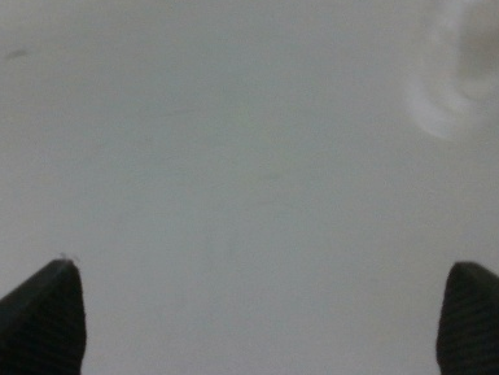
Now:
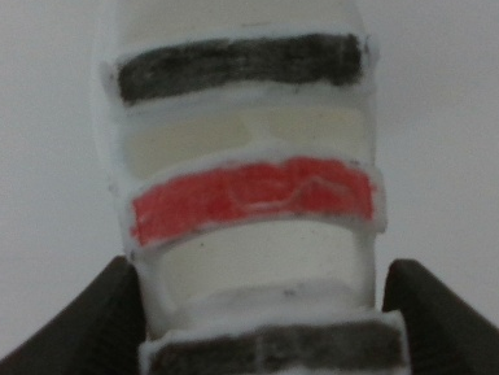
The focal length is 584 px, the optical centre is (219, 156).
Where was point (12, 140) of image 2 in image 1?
out of view
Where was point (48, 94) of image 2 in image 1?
out of view
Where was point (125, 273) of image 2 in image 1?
on the gripper
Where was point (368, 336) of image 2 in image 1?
on the gripper
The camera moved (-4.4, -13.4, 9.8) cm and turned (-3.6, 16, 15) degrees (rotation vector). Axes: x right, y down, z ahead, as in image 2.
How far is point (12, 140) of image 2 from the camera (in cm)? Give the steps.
Match in image 1: out of view, so can't triangulate
Depth by eye ≈ 18.0 cm
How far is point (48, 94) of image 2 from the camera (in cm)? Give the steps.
Match in image 1: out of view, so can't triangulate
Depth by eye ≈ 18.0 cm
